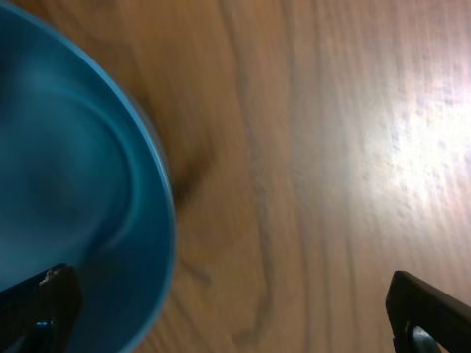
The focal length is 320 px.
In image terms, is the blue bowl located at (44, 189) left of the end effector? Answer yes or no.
Yes.

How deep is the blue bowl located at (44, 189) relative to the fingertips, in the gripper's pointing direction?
0.092 metres.

